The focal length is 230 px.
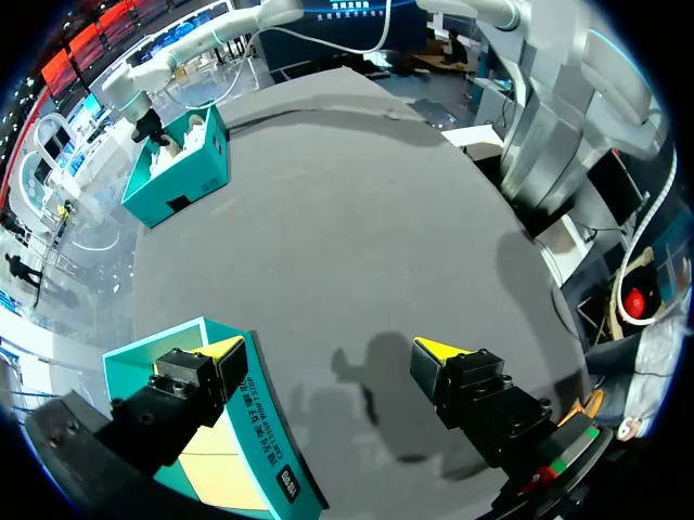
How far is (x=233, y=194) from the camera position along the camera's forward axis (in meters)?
0.517

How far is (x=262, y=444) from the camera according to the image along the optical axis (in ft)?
0.712

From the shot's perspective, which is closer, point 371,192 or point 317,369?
point 317,369

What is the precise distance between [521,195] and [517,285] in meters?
0.506

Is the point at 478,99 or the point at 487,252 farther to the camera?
the point at 478,99

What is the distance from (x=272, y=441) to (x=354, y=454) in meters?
0.133

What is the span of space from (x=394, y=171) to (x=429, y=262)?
23.2cm

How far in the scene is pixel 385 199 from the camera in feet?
1.508

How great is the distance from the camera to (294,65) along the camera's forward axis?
2.677 metres

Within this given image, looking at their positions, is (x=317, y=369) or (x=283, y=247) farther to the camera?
(x=283, y=247)

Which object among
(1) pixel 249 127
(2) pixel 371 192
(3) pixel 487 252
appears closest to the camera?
(3) pixel 487 252

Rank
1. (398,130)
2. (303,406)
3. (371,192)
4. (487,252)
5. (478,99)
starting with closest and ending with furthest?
(303,406)
(487,252)
(371,192)
(398,130)
(478,99)

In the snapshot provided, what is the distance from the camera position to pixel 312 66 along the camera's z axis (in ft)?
8.376

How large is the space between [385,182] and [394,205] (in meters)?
0.065

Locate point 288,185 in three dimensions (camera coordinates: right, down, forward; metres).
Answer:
(-0.117, -0.170, 0.504)

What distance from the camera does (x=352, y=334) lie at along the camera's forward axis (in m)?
0.357

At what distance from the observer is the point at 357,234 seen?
43.2cm

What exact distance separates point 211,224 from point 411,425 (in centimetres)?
58.1

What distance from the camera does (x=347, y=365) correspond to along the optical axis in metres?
0.337

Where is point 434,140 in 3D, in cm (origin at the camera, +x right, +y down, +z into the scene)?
(26.0, -32.7, 53.2)

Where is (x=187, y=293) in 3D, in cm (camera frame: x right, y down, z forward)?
(-33.2, 7.3, 41.7)

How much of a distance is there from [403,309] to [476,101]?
2.800 m

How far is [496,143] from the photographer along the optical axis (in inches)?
32.43
